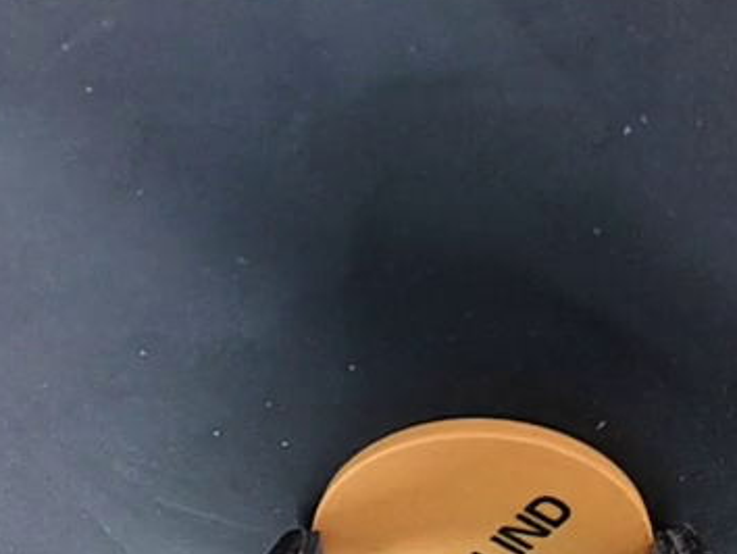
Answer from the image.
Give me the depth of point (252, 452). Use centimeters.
It's roughly 9.7 cm from the lens.
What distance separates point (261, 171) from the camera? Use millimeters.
Depth: 80 mm.
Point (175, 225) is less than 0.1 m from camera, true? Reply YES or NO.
YES.
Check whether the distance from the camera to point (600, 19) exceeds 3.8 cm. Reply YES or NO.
YES.
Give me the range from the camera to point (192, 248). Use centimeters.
8.5 cm from the camera.
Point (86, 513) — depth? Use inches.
Maybe 4.3 in.
